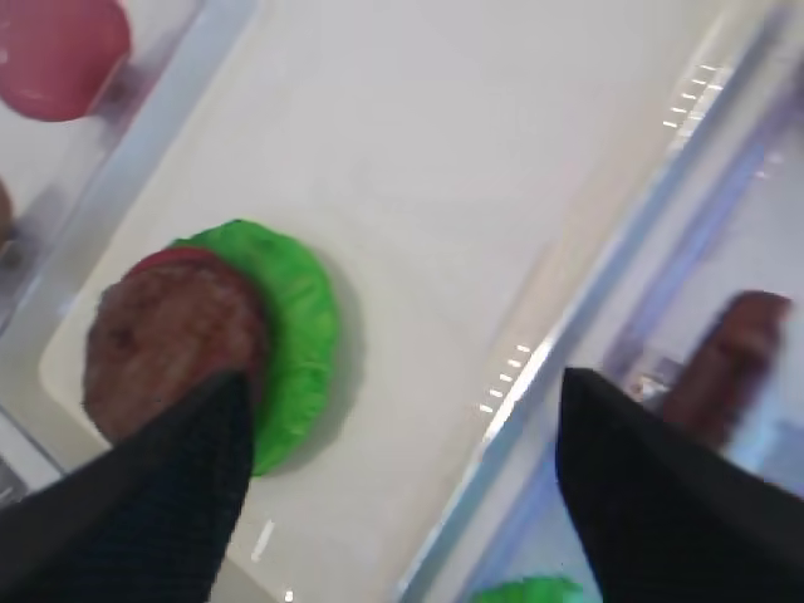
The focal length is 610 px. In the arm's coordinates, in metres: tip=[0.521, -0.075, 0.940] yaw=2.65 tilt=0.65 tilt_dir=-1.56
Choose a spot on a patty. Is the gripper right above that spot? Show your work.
Patty: pixel (171, 346)
Going straight down, the gripper lands at: (522, 401)
Gap right in the image ≈ -0.145 m
Gap up in the image ≈ 0.022 m
Image right, in the arm's axes = (cos(yaw), sin(yaw)) = (cos(2.65), sin(2.65)) = (-0.882, 0.472)
Image up, in the arm's axes = (-sin(yaw), cos(yaw)) = (-0.472, -0.882)
Move = gap right * image right + gap up * image up = -0.145 * (-0.882, 0.472) + 0.022 * (-0.472, -0.882) = (0.118, -0.088) m
New position = tip + move = (0.521, -0.075) + (0.118, -0.088) = (0.639, -0.163) m
Distance to move = sqrt(0.118^2 + (-0.088)^2) = 0.147 m
Lined up (within 0.02 m)? 0.147 >= 0.02, so no
